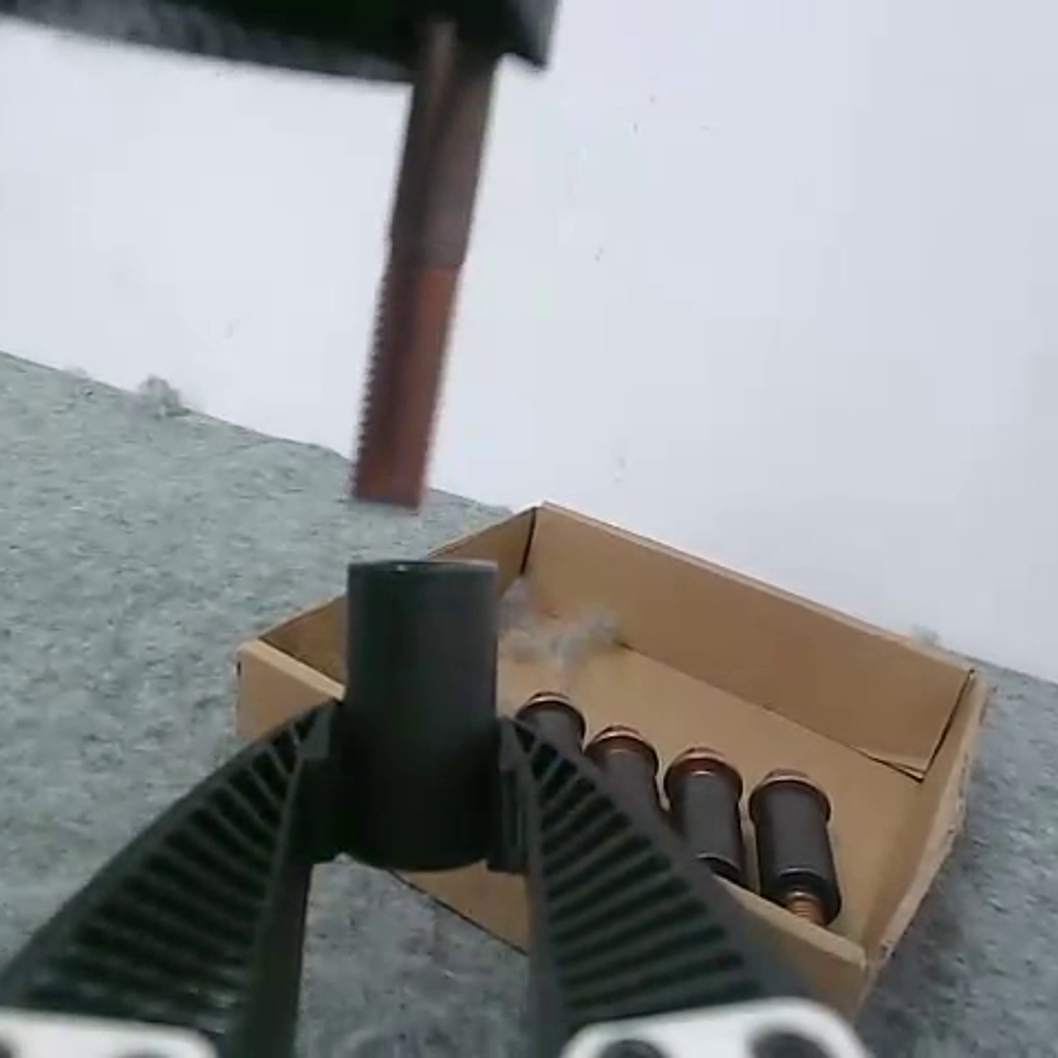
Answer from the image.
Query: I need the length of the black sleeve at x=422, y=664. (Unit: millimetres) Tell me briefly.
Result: I'd say 38 mm.
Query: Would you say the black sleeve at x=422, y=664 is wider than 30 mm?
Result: no
